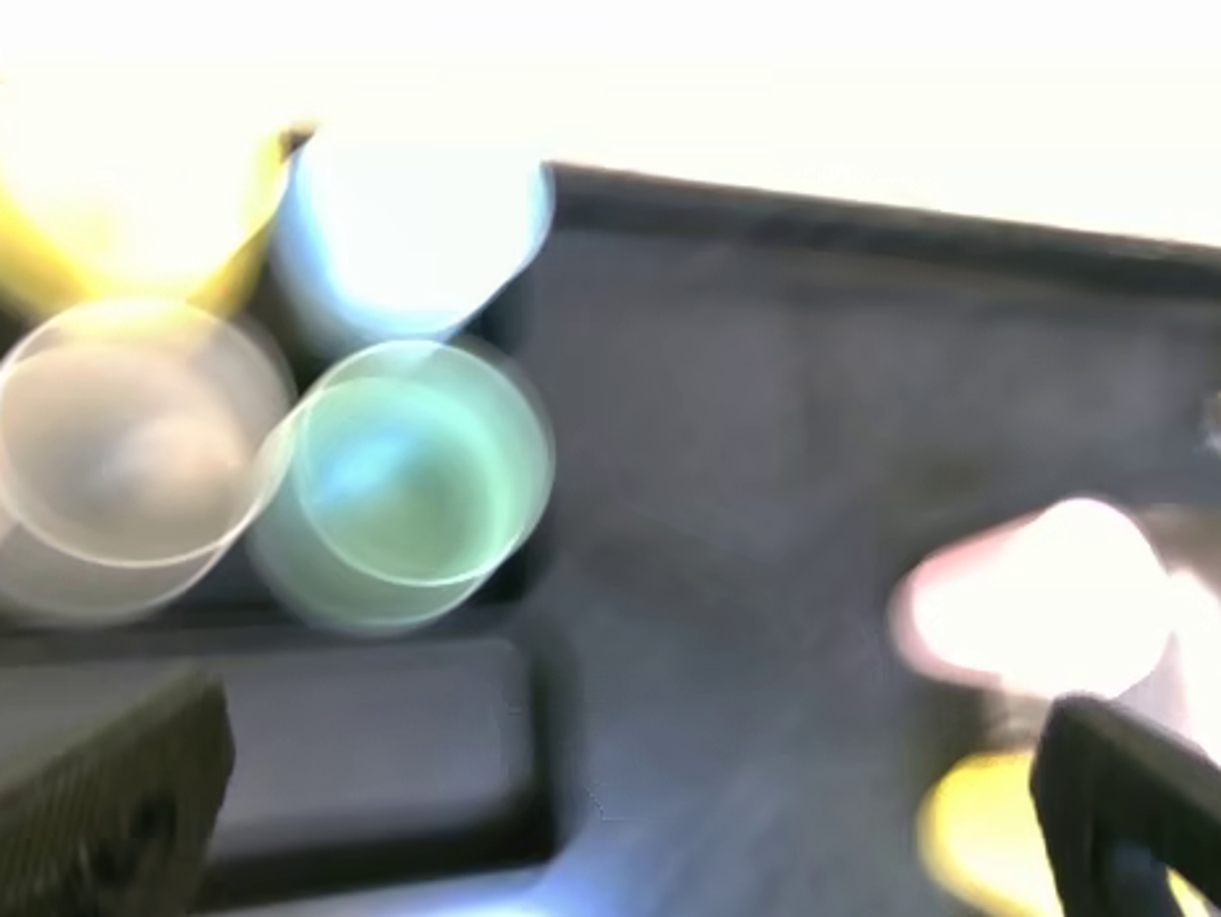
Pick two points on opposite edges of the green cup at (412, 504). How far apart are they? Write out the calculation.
Actual span ≈ 7.3 cm
Edges: (307, 399), (485, 577)
Apparent span = √((485 − 307)² + (577 − 399)²) = 252 px
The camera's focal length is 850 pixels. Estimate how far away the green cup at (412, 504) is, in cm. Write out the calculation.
Depth = focal length × actual span ÷ apparent span = 850 × 7.3 ÷ 252 = 24.6 cm
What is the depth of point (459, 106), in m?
0.304
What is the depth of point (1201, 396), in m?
0.539
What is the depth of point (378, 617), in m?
0.274
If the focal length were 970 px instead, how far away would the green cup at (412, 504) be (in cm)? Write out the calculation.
Depth = focal length × actual span ÷ apparent span = 970 × 7.3 ÷ 252 = 28.1 cm
